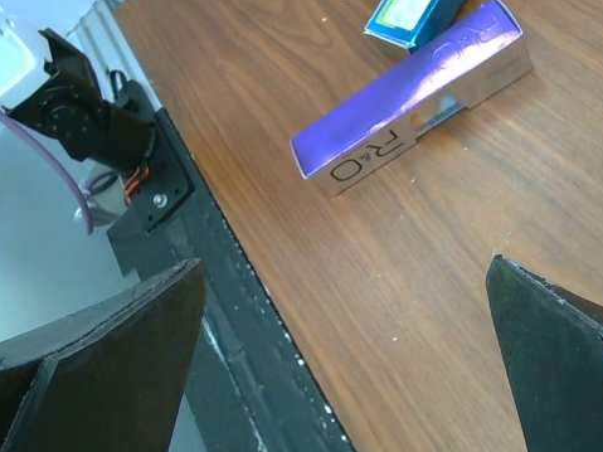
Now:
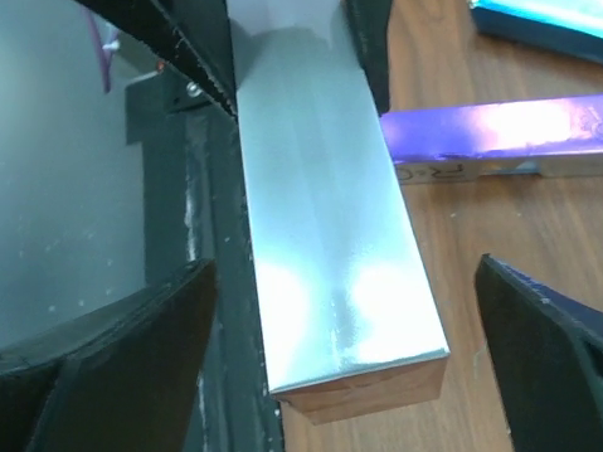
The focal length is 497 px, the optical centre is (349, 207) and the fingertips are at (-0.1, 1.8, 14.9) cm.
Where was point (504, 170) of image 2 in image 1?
[433, 119]
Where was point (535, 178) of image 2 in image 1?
[464, 113]
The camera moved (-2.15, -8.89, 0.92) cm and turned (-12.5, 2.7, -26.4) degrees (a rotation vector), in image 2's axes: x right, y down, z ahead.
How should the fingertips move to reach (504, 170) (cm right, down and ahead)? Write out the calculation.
In image 1: (433, 119)
Lens distortion: small
With the camera's turn undone = (433, 119) rotated by (12.5, -2.7, 26.4) degrees = (471, 51)
Disparity in y = 51 - 170 = -119 px
Pixels from centre = 51 - 207 = -156 px
Depth = (focal length · move down - pixels from centre · move ahead) / disparity = (497 · (-8.89) - (-156) · 0.92) / (-119) = (-4418.33 - (-143.52)) / (-119) = -4274.81 / (-119) = 35.9 cm
Right of the camera = (x - centre x) · depth / focal length = (504 - 349) · 35.9 / 497 = 11.2 cm
Down from the camera = (y - centre y) · depth / focal length = (170 - 207) · 35.9 / 497 = -2.7 cm
From the fingertips = (right, down, depth) - fingertips = (11.2, -2.7, 35.9) - (-0.1, 1.8, 14.9) = (11.3, -4.5, 21.0) cm
Between the fingers? no
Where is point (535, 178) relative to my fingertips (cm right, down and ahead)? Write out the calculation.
In image 1: (464, 113)
Lens distortion: small
With the camera's turn undone = (464, 113) rotated by (12.5, -2.7, 26.4) degrees = (502, 60)
Disparity in y = 60 - 178 = -118 px
Pixels from centre = 60 - 207 = -147 px
Depth = (focal length · move down - pixels from centre · move ahead) / disparity = (497 · (-8.89) - (-147) · 0.92) / (-118) = (-4418.33 - (-135.24)) / (-118) = -4283.09 / (-118) = 36.3 cm
Right of the camera = (x - centre x) · depth / focal length = (535 - 349) · 36.3 / 497 = 13.6 cm
Down from the camera = (y - centre y) · depth / focal length = (178 - 207) · 36.3 / 497 = -2.1 cm
From the fingertips = (right, down, depth) - fingertips = (13.6, -2.1, 36.3) - (-0.1, 1.8, 14.9) = (13.7, -3.9, 21.4) cm
Between the fingers? no
